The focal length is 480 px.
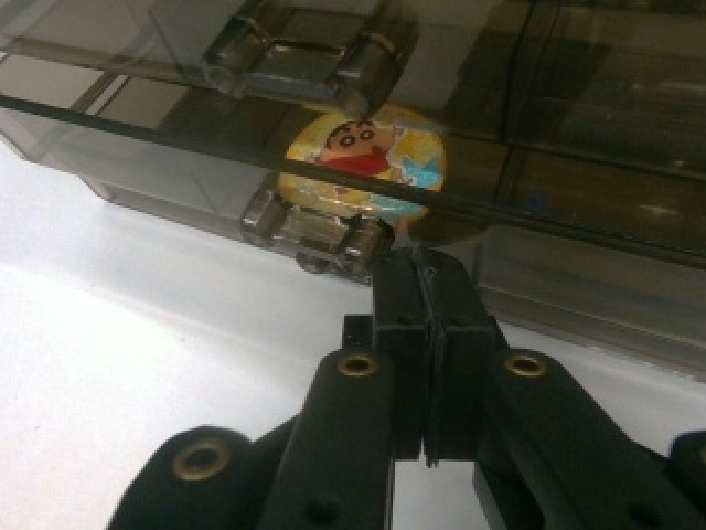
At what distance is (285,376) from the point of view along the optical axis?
0.146 metres

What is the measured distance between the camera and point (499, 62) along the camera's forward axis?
0.074m

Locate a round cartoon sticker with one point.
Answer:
(362, 164)

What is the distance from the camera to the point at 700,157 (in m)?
0.074

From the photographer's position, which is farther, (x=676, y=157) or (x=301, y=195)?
(x=301, y=195)

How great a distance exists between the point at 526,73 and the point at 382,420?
0.184 ft

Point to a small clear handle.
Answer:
[318,237]

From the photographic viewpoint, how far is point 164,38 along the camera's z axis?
10.1 centimetres

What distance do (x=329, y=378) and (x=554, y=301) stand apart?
5.2cm

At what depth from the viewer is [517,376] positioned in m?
0.069

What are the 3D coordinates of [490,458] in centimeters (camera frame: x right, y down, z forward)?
(2.1, 2.9, 7.2)

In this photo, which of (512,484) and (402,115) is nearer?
(512,484)

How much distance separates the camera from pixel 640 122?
0.238ft

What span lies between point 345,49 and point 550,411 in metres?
0.065

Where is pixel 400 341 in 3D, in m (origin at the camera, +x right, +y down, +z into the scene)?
(0.008, 0.012, 0.077)

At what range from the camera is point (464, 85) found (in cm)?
8.0

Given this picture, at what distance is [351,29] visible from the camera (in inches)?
3.15

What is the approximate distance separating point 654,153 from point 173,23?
92mm

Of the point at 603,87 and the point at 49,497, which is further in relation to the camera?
the point at 49,497
